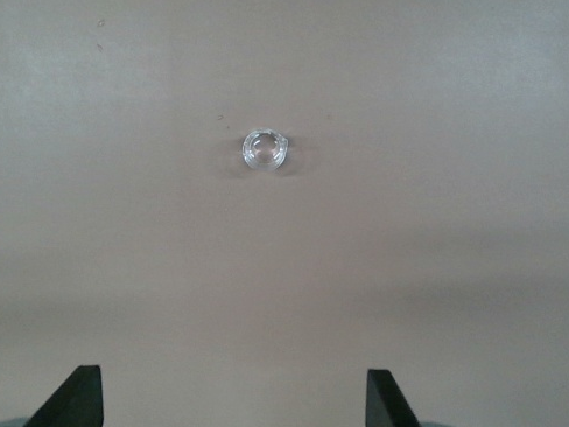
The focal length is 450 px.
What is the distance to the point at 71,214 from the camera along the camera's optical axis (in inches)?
22.42

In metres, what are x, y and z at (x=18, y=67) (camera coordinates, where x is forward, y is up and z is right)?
(0.536, 0.179, -0.326)

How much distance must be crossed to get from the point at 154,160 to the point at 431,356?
447mm

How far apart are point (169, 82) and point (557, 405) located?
0.671 meters

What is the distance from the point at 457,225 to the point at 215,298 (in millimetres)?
326

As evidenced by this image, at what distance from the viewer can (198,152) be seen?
0.558m

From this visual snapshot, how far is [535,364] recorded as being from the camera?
0.616 m

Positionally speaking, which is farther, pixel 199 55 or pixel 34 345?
pixel 34 345

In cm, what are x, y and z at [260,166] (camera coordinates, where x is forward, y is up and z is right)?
(56.2, 5.9, -3.0)

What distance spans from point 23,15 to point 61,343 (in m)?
0.422

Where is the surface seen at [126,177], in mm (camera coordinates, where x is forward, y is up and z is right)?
(562, 45, -200)

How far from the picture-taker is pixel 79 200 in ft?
1.858

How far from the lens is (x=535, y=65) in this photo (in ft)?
1.790

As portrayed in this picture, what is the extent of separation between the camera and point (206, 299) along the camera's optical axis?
59.3cm

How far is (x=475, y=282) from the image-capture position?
23.37 inches

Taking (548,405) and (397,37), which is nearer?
(397,37)

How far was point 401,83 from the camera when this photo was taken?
547 millimetres

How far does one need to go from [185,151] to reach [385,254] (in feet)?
0.935

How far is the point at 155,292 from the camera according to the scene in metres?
0.590

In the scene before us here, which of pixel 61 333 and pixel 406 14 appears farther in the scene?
pixel 61 333

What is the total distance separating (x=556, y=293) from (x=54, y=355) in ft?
2.224
